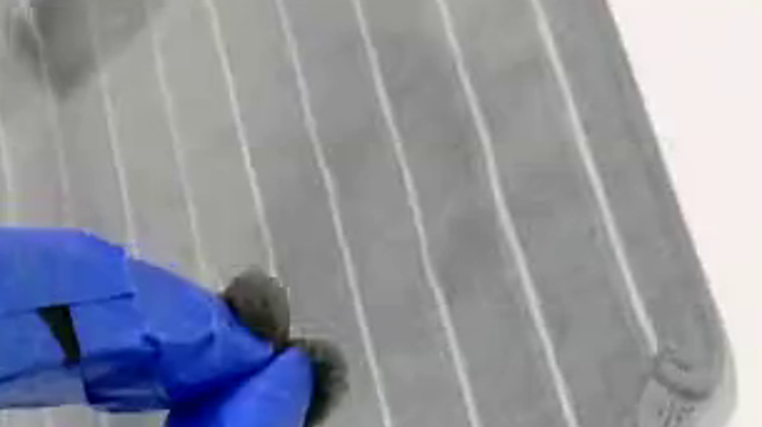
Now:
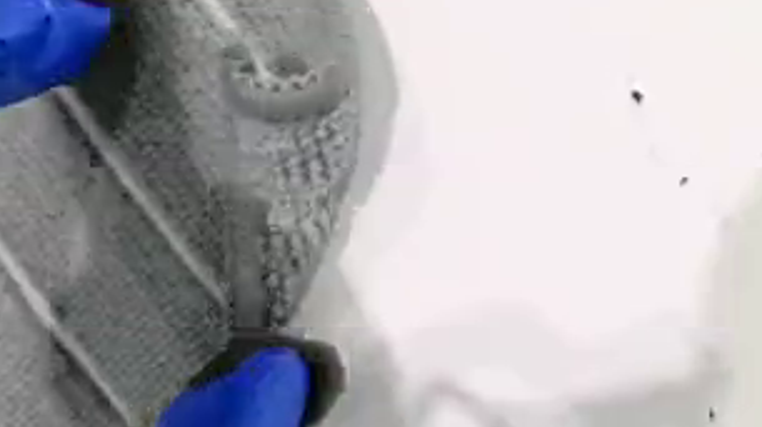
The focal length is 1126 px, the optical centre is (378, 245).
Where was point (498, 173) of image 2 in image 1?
[743, 393]
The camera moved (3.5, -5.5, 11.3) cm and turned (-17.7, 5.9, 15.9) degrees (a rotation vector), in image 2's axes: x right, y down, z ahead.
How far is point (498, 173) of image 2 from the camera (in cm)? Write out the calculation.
In image 1: (743, 393)
Lens distortion: small
Corrected for the turn = (743, 393) rotated by (17.7, -5.9, -15.9) degrees = (603, -43)
Shift in y = -43 - 173 = -216 px
Pixels from centre = -43 - 245 = -288 px
Depth = (focal length * move down - pixels from centre * move ahead) / shift = (1126 * (-5.5) - (-288) * 11.3) / (-216) = (-6193 - (-3254.4)) / (-216) = -2938.6 / (-216) = 13.6 cm
